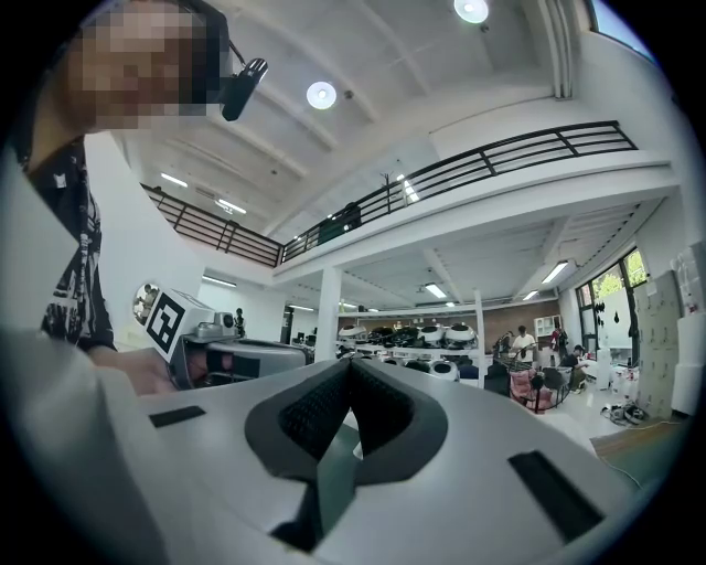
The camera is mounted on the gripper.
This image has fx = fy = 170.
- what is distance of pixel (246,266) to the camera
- 424 cm
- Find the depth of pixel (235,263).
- 401 cm
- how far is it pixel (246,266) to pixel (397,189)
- 428 cm
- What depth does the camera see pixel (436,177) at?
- 224 cm
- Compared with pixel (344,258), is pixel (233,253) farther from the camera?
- yep
